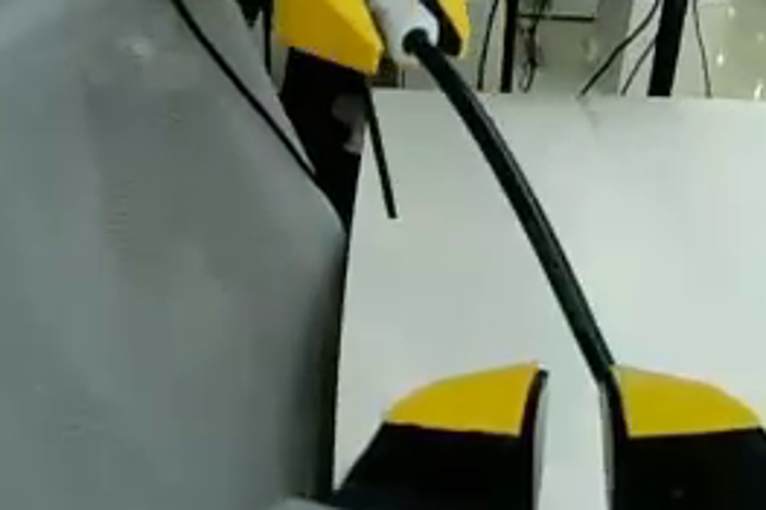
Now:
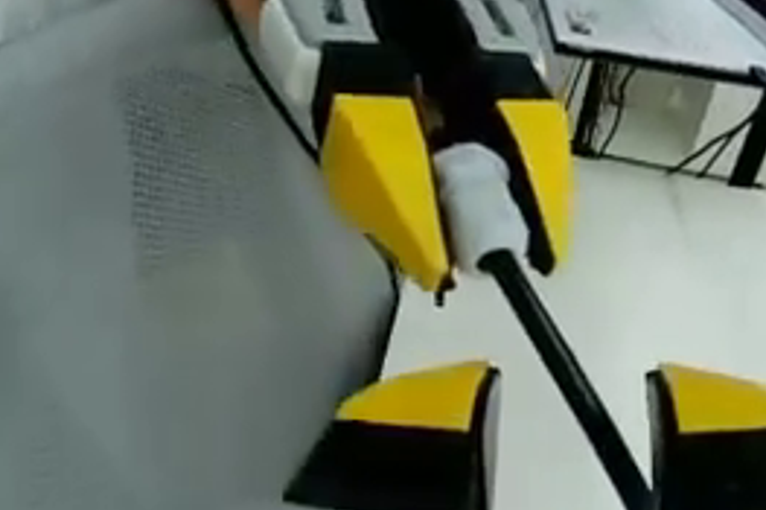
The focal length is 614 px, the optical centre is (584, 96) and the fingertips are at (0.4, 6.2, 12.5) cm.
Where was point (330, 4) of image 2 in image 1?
out of view
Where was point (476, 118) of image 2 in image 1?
out of view
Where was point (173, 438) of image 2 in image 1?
[159, 393]
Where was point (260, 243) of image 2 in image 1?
[214, 210]
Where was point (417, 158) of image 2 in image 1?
out of view
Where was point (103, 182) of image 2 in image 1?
[71, 144]
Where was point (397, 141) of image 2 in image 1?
out of view
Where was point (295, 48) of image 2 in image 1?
out of view
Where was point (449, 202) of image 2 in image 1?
[377, 8]
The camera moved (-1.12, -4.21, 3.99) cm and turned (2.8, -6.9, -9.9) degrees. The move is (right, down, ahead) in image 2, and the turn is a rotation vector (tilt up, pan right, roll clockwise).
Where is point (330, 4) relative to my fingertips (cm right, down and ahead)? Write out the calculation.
Match in image 1: out of view, so can't triangulate
Depth ≈ 16.4 cm
Right of the camera ≈ -7.3 cm
Down from the camera ≈ -2.6 cm
Offset = (right, down, depth) - fingertips = (-7.3, -2.6, 16.4) - (0.4, 6.2, 12.5) = (-7.7, -8.8, 3.9) cm
Would closing now pinch that exact spot? no
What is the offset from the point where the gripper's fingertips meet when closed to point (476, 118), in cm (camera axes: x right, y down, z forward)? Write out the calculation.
Match in image 1: out of view, so can't triangulate
Depth ≈ 16.8 cm
Right of the camera = (x - centre x) · depth / focal length = (476 - 584) · 16.8 / 614 = -3.0 cm
Down from the camera = (y - centre y) · depth / focal length = (118 - 96) · 16.8 / 614 = 0.6 cm
Offset = (right, down, depth) - fingertips = (-3.0, 0.6, 16.8) - (0.4, 6.2, 12.5) = (-3.4, -5.6, 4.3) cm
Would closing now pinch that exact spot? no
